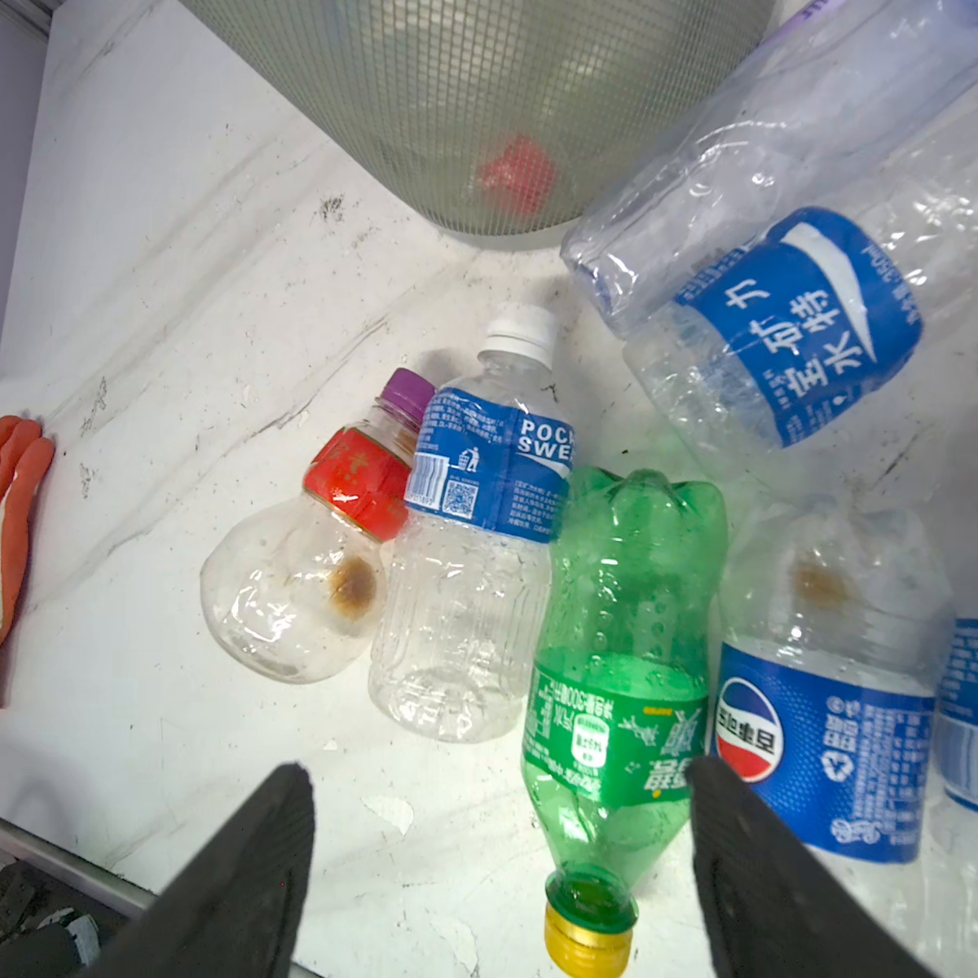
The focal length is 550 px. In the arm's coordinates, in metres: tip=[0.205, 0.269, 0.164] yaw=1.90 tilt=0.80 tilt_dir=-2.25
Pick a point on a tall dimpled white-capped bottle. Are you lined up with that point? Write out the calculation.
Tall dimpled white-capped bottle: pixel (495, 446)
Spot straight below the gripper: (625, 694)
Offset right in the image: about -0.047 m
Offset up in the image: about 0.080 m
Image right, in the arm's axes = (cos(yaw), sin(yaw)) = (cos(1.90), sin(1.90)) = (-0.323, 0.946)
Image up, in the arm's axes = (-sin(yaw), cos(yaw)) = (-0.946, -0.323)
Move = offset right * image right + offset up * image up = -0.047 * (-0.323, 0.946) + 0.080 * (-0.946, -0.323) = (-0.060, -0.070) m
Goal = tip + move = (0.205, 0.269) + (-0.060, -0.070) = (0.145, 0.199) m
Length of the move = sqrt((-0.060)^2 + (-0.070)^2) = 0.092 m
Lined up (within 0.02 m)? 0.092 >= 0.02, so no
